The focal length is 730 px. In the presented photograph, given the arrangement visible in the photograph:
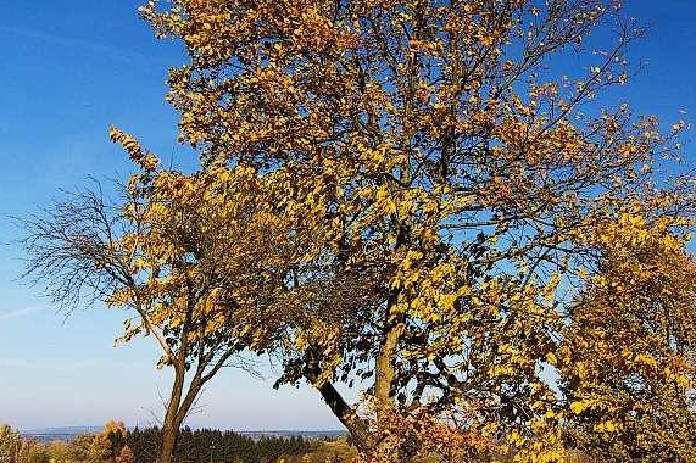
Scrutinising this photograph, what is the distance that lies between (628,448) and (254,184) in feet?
60.6

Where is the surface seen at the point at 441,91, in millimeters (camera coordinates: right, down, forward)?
(1677, -2487, 12982)

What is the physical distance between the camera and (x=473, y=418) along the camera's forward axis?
12.2 meters

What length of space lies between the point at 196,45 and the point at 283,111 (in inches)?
75.6

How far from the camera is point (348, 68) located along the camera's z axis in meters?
13.4

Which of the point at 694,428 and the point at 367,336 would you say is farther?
the point at 694,428

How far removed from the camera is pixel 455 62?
44.2ft

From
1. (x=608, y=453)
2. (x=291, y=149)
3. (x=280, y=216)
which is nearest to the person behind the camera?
(x=280, y=216)

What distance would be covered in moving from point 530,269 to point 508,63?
4120mm

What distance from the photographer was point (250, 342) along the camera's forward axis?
36.1ft

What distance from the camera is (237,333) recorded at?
10.7 meters

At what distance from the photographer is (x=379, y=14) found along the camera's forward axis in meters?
13.7

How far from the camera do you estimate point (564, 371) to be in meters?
12.2

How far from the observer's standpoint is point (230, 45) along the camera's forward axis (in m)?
13.3

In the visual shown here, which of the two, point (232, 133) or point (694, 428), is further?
point (694, 428)

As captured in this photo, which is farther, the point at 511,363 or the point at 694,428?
the point at 694,428

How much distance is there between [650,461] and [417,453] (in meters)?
15.5

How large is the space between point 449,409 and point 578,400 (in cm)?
213

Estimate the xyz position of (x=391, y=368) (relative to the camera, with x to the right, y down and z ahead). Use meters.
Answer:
(0.84, 2.60, 13.86)

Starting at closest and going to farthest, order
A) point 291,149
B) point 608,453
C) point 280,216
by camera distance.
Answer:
point 280,216, point 291,149, point 608,453

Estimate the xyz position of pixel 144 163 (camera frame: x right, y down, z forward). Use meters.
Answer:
(-3.24, -1.08, 11.70)

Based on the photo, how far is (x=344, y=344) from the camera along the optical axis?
13863mm

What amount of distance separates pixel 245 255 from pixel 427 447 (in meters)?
4.37
